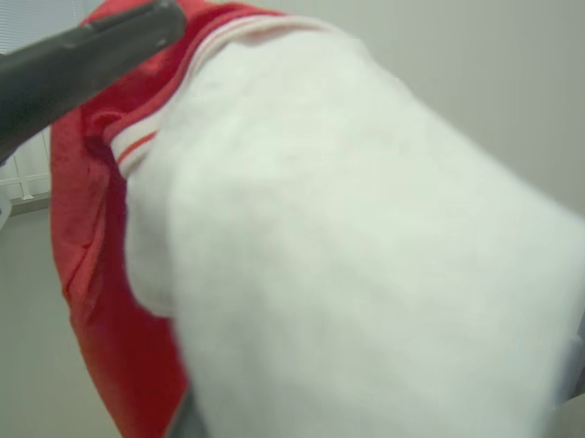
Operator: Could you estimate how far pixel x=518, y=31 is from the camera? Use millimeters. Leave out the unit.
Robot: 488
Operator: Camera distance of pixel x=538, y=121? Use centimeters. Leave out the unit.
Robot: 51.3
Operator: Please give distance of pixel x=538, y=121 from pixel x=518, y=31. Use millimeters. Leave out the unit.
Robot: 155
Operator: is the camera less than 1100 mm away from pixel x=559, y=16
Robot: yes
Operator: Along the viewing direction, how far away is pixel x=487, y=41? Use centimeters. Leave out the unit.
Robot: 51.2
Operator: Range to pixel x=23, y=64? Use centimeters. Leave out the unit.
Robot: 7.4
